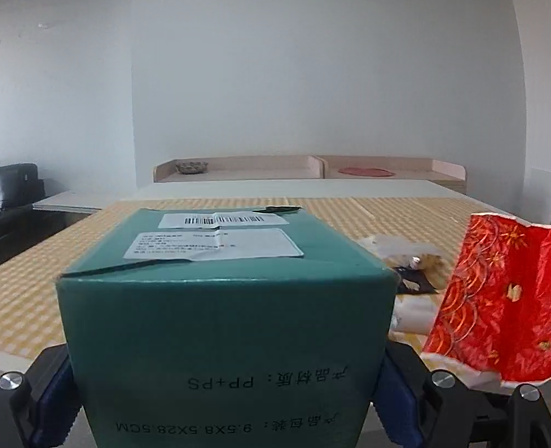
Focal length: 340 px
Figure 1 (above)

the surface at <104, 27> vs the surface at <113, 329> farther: The surface at <104, 27>.
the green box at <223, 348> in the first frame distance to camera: 0.074 m.
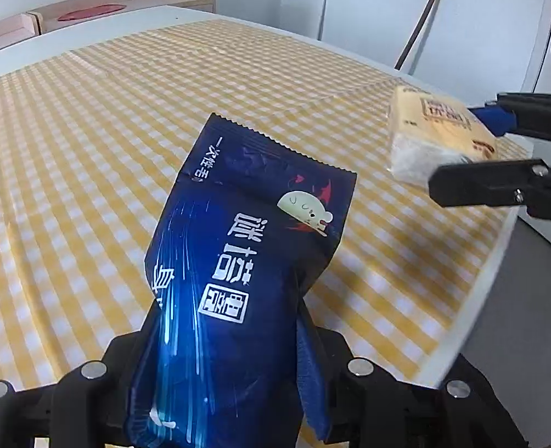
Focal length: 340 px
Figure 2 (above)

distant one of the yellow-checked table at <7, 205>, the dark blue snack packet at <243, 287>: The yellow-checked table.
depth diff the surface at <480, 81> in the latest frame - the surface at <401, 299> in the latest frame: 1.187 m.
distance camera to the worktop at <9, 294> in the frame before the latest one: 0.365 m.
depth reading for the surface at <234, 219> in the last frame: 0.127 m.
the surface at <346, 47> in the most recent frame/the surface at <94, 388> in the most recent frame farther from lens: The surface at <346, 47> in the most recent frame.
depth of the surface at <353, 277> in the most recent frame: 0.208 m.
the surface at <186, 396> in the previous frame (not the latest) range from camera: 0.076 m.
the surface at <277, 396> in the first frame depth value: 0.080 m.
